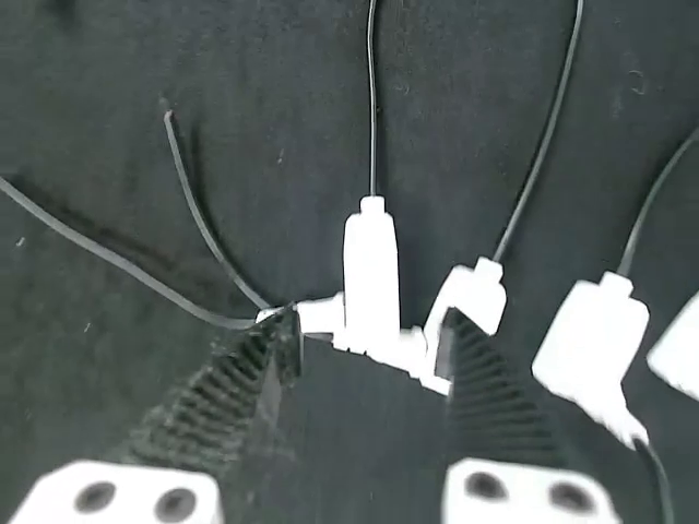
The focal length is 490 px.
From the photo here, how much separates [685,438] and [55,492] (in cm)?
26.5

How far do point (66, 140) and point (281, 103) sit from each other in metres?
0.09

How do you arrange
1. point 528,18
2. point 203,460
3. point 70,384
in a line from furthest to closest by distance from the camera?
point 70,384 → point 528,18 → point 203,460

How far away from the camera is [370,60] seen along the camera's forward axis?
0.667 ft

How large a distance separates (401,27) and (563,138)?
0.268ft

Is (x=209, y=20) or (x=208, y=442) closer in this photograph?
(x=208, y=442)

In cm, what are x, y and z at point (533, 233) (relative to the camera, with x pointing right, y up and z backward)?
(8.3, 0.9, -21.8)

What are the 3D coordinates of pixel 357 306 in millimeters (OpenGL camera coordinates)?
(6, -22, -207)

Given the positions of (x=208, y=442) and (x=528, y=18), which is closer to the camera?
(x=208, y=442)

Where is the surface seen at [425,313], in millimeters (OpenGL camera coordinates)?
(37, -27, -224)

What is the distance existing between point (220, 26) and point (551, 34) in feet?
0.44

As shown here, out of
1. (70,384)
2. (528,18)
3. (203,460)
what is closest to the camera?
(203,460)

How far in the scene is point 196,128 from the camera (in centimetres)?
21.0

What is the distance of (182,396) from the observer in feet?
0.31

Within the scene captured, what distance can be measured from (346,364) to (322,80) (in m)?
0.12

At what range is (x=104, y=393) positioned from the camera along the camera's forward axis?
23.1cm

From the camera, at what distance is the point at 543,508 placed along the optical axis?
7.3cm

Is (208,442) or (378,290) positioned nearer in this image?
(208,442)

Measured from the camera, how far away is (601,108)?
20.7 centimetres

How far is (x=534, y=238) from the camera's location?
219 millimetres

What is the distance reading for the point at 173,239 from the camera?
218 millimetres

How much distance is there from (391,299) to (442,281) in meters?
0.03

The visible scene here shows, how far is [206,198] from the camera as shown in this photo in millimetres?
215
